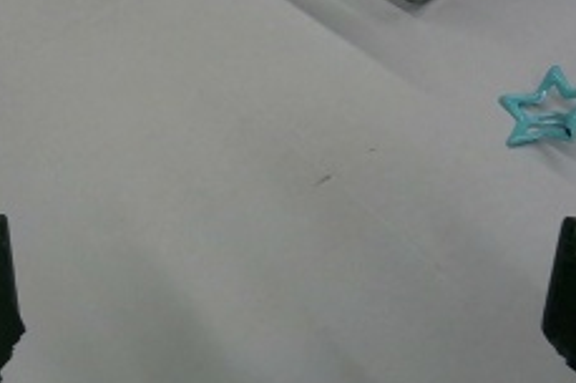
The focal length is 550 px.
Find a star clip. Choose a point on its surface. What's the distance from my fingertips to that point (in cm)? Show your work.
Where the fingertips would meet: at (276, 232), depth: about 11.2 cm
Star clip: at (547, 124), depth: about 16.7 cm
Forward = object depth - fingertip depth = 16.7 - 11.2 = 5.5 cm
Right of the fingertips: about 8.8 cm
Down from the fingertips: about -3.0 cm
Distance = sqrt(forward^2 + right^2 + down^2) = sqrt(5.5^2 + 8.8^2 + (-3.0)^2) = 10.8 cm
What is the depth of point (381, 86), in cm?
18.6
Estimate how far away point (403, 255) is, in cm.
15.4
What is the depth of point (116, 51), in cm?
21.2
